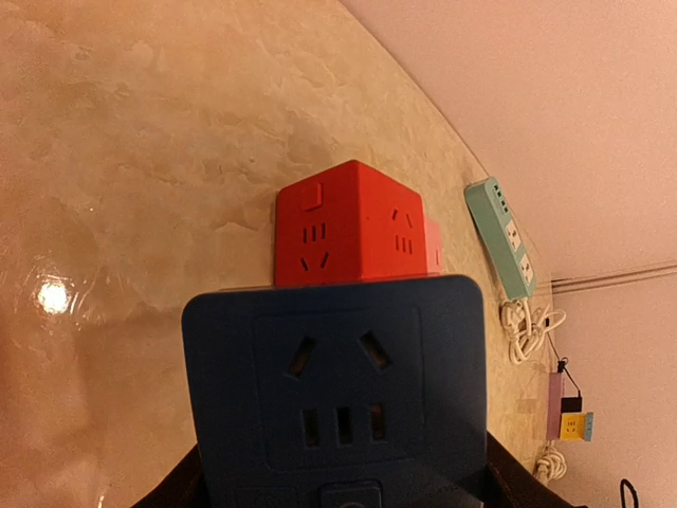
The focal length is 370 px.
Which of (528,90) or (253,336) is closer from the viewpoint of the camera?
(253,336)

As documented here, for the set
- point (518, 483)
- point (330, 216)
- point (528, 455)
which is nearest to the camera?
point (518, 483)

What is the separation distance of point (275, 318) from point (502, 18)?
37.3 centimetres

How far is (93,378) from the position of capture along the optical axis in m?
0.117

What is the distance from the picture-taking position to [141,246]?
143mm

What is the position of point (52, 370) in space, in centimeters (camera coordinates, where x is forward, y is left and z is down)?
(10.5, 10.6, 4.3)

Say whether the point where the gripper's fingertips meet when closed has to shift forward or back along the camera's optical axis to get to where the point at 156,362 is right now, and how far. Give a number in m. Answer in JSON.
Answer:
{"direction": "forward", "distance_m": 0.045}

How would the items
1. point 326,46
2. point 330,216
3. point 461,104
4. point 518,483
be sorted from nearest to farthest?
point 518,483 → point 330,216 → point 326,46 → point 461,104

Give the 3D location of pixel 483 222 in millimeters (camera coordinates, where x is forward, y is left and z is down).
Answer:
(432, -176, -39)

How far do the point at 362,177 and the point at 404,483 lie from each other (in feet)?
0.433

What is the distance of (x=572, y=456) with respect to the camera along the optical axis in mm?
733

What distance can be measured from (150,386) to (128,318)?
0.030m

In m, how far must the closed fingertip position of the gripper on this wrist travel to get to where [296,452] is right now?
0.036

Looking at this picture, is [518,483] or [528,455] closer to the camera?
[518,483]

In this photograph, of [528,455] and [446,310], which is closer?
[446,310]

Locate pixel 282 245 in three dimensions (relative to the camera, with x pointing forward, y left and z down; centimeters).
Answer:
(19.4, 3.0, -0.5)

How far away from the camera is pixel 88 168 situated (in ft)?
0.419

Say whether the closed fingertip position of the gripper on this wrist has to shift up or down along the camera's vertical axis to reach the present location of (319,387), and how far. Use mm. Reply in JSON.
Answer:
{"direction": "up", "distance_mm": 27}

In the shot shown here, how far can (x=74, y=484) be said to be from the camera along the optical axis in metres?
0.098

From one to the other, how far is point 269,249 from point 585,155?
49.0cm

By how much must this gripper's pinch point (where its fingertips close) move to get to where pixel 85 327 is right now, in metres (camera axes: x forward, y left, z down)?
(0.024, 0.099, -0.023)

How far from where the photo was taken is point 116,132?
0.139 metres

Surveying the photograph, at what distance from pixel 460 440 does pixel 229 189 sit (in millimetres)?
158

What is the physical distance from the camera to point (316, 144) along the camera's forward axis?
24.1cm

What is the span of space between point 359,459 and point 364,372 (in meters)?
0.017

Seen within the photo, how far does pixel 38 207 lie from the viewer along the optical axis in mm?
110

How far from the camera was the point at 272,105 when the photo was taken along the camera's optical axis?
215 millimetres
